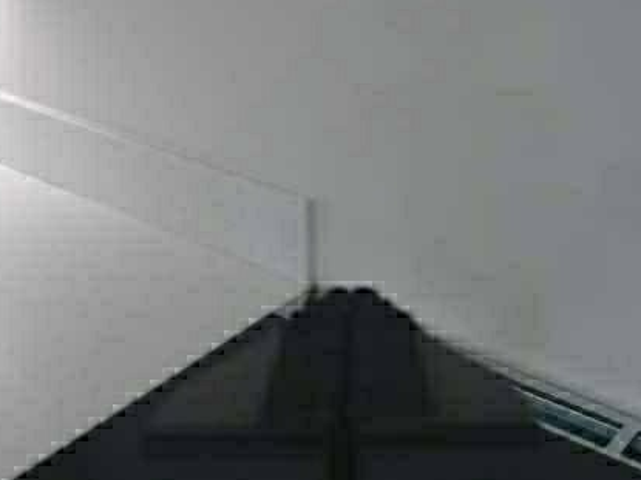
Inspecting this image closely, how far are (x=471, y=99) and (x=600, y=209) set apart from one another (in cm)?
14.1

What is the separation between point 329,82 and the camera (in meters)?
0.922

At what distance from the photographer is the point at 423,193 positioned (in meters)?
0.899

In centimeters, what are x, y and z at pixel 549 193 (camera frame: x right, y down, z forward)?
(18.9, -3.9, 81.4)

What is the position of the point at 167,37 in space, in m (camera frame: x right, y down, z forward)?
(-0.157, -0.209, 1.041)

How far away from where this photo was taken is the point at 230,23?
0.975 metres

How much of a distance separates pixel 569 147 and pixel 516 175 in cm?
5.7

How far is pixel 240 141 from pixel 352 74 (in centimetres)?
17.4

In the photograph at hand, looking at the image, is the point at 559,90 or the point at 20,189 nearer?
the point at 559,90

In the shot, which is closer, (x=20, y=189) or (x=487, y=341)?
(x=487, y=341)

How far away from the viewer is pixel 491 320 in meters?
0.903

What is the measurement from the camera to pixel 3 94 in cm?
127.1

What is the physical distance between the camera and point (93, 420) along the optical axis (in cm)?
85.2

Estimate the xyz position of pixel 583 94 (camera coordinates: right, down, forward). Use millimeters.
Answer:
(203, -113, 761)

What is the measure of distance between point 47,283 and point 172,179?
174mm

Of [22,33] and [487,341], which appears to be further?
[22,33]

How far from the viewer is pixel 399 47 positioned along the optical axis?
85.7cm

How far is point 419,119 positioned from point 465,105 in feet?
0.168

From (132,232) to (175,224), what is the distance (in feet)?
0.178

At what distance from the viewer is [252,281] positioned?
1.056 m

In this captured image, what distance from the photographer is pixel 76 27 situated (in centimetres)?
113.0
